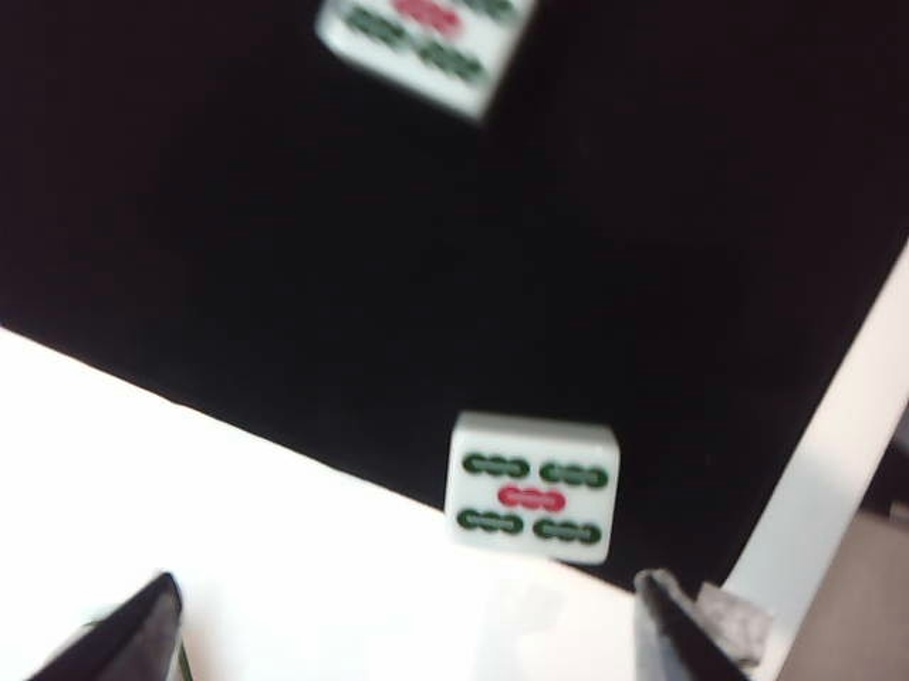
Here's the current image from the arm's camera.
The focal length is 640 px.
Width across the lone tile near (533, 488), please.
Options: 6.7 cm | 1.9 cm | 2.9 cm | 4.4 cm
4.4 cm
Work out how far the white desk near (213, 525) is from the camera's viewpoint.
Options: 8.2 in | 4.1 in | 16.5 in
8.2 in
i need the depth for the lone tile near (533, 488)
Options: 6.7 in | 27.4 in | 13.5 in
6.7 in
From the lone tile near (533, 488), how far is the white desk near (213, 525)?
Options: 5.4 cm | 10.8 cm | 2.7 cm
10.8 cm
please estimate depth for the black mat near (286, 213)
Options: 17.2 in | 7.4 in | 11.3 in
7.4 in
